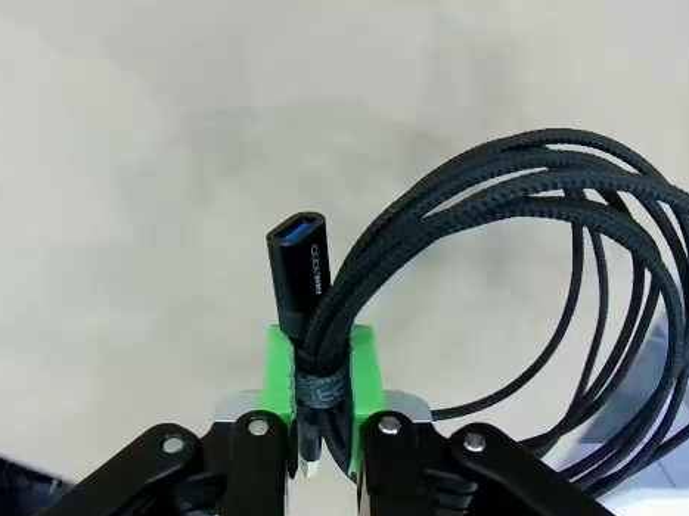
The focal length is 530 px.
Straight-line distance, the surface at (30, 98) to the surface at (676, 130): 29.7cm.
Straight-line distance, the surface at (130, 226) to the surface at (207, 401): 10.3cm.
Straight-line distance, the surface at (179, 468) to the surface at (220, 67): 15.6cm.
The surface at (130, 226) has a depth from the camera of 22.2cm.
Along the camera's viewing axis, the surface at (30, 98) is 19.2cm out.
